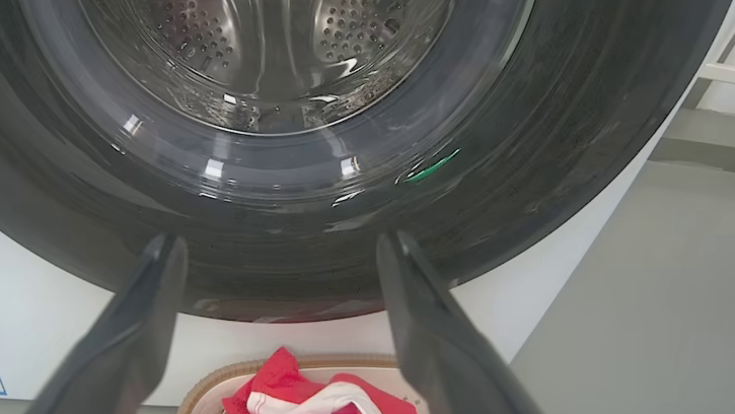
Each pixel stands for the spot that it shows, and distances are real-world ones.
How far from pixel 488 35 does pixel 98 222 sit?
10.74 inches

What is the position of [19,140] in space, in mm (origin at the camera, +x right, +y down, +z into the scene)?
(-205, -38, 261)

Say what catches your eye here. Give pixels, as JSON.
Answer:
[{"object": "shiny steel drum", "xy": [262, 15]}]

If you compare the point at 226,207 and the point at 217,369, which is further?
the point at 217,369

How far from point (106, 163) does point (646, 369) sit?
2.466ft

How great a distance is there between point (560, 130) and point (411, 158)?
92 mm

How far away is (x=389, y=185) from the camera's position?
1.158 ft

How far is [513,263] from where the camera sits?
0.44m

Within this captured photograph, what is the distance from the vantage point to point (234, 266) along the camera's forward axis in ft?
1.13

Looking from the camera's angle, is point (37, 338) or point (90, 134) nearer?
point (90, 134)

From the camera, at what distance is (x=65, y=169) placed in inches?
11.05

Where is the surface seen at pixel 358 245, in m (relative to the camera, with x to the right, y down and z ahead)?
(-0.007, 0.027, 0.356)

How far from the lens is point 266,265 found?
1.148 ft

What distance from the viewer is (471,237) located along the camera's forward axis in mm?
356

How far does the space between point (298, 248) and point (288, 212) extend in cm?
2.6

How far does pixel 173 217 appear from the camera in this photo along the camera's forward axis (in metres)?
0.32

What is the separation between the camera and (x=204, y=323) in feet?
1.40
